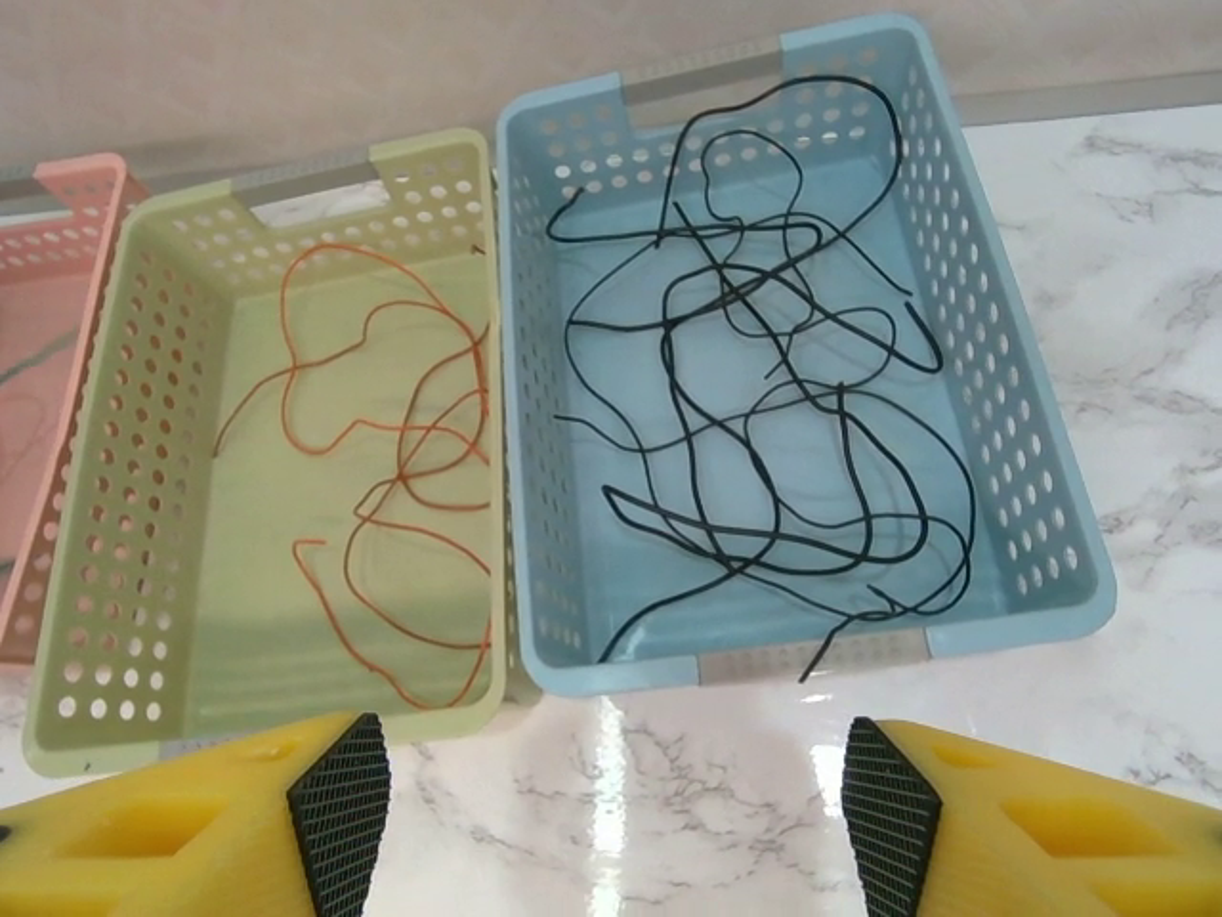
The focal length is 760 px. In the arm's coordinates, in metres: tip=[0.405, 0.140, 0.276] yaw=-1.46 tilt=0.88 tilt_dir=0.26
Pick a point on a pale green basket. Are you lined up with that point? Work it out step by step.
Pale green basket: pixel (188, 635)
Going straight down, the gripper lands at: (725, 780)
Error right in the image ~ -0.277 m
Error up in the image ~ 0.070 m
Image right, in the arm's axes = (cos(yaw), sin(yaw)) = (cos(-1.46), sin(-1.46)) = (0.111, -0.994)
Image up, in the arm's axes = (-sin(yaw), cos(yaw)) = (0.994, 0.111)
Move = error right * image right + error up * image up = -0.277 * (0.111, -0.994) + 0.070 * (0.994, 0.111) = (0.039, 0.283) m
Target = tip + move = (0.405, 0.140) + (0.039, 0.283) = (0.444, 0.423) m
Length of the move = sqrt(0.039**2 + 0.283**2) = 0.286 m
Lined up (within 0.02 m)? 0.286 >= 0.02, so no
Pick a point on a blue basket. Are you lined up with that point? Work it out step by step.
Blue basket: pixel (600, 134)
Going straight down, the gripper lands at: (725, 780)
Error right in the image ~ -0.044 m
Error up in the image ~ 0.313 m
Image right, in the arm's axes = (cos(yaw), sin(yaw)) = (cos(-1.46), sin(-1.46)) = (0.111, -0.994)
Image up, in the arm's axes = (-sin(yaw), cos(yaw)) = (0.994, 0.111)
Move = error right * image right + error up * image up = -0.044 * (0.111, -0.994) + 0.313 * (0.994, 0.111) = (0.306, 0.078) m
Target = tip + move = (0.405, 0.140) + (0.306, 0.078) = (0.711, 0.218) m
Length of the move = sqrt(0.306**2 + 0.078**2) = 0.316 m
Lined up (within 0.02 m)? 0.316 >= 0.02, so no
